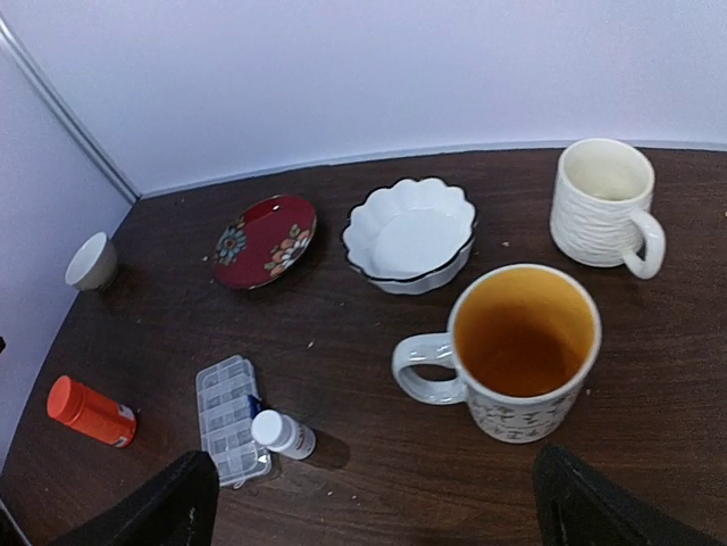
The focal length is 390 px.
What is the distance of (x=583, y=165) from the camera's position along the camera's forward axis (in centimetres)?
32.3

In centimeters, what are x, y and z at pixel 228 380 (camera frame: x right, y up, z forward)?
(-14.4, -11.3, 36.9)

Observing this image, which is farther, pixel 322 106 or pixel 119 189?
pixel 119 189

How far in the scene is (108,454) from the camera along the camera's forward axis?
1.232ft

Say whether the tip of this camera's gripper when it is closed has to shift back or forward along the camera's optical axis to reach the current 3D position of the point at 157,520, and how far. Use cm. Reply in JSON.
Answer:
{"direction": "back", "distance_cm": 2.8}

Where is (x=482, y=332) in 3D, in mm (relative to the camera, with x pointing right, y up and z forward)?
(79, -43, 259)

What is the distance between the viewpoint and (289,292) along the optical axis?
438mm

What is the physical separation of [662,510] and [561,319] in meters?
0.178

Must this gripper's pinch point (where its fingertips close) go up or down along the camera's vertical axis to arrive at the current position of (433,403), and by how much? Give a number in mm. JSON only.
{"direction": "down", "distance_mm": 47}

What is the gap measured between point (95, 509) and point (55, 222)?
594 mm

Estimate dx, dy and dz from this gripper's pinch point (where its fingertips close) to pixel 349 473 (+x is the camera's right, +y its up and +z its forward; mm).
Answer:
(-18, -117, 202)

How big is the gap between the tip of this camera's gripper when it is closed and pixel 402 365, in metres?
0.148

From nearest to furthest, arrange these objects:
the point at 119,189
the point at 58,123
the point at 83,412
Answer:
the point at 83,412, the point at 58,123, the point at 119,189

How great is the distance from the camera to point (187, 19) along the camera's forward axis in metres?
0.436

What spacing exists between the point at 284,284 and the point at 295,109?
0.273 metres

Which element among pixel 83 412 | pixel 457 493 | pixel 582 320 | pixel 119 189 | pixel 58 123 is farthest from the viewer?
pixel 119 189

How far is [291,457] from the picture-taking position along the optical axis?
30.8cm

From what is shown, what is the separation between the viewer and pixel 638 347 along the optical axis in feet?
0.892

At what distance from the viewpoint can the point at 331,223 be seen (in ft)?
1.597

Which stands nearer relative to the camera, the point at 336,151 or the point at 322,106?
the point at 322,106

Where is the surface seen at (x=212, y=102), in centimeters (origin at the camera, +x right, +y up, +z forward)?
(-25.5, 27.3, 55.5)

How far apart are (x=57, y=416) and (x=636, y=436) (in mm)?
547

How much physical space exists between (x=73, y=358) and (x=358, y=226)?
541 millimetres

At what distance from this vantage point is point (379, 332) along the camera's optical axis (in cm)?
36.9

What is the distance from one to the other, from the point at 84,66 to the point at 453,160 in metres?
0.694

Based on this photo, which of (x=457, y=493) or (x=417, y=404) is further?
(x=417, y=404)

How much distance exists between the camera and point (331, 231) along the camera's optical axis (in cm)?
47.8
